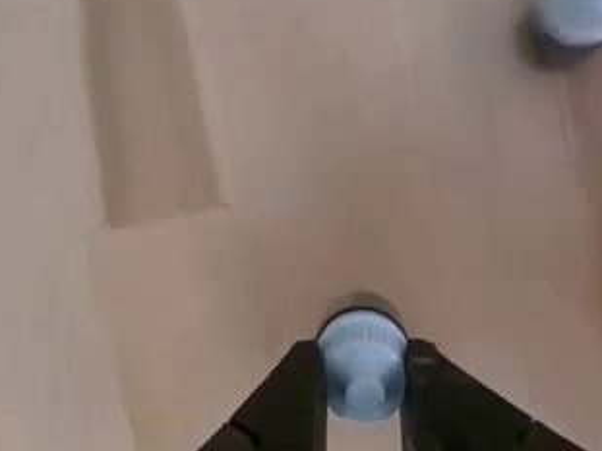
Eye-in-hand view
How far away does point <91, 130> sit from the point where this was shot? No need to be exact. 6 inches.
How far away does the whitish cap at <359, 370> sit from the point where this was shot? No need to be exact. 4 inches.
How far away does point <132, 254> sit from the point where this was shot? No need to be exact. 6 inches.
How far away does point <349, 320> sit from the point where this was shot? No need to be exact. 4 inches.
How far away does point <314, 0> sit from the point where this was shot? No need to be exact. 6 inches.
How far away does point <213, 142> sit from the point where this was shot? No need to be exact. 6 inches.
